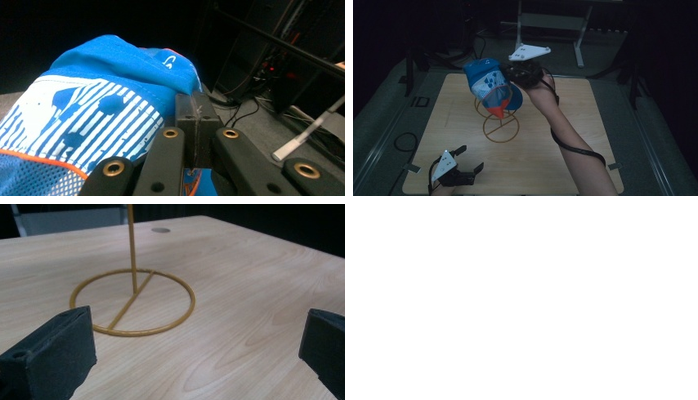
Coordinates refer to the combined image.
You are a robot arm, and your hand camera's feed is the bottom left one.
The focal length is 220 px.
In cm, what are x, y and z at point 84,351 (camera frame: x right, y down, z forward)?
(-3.3, 1.9, 8.2)

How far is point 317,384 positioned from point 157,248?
36.5cm

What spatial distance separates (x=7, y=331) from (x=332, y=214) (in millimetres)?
1306

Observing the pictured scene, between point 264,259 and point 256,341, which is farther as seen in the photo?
point 264,259

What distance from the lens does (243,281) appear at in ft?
1.165

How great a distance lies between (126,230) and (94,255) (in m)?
0.176

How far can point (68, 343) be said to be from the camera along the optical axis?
0.072m

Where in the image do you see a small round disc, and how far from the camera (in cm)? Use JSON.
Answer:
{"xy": [160, 230], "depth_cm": 57.2}

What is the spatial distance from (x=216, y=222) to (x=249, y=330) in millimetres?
532

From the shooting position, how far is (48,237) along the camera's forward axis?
47.1cm

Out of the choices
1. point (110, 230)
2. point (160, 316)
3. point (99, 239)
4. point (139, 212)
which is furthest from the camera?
point (139, 212)

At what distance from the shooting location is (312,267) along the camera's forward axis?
427mm

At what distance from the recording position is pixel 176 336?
0.764 feet

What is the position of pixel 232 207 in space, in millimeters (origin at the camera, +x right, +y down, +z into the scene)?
(468, -727, 1672)

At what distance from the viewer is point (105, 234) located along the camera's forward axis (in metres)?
0.513

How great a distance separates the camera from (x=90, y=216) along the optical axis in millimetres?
1722

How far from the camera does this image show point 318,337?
8.1cm

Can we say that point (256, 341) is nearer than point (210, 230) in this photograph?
Yes
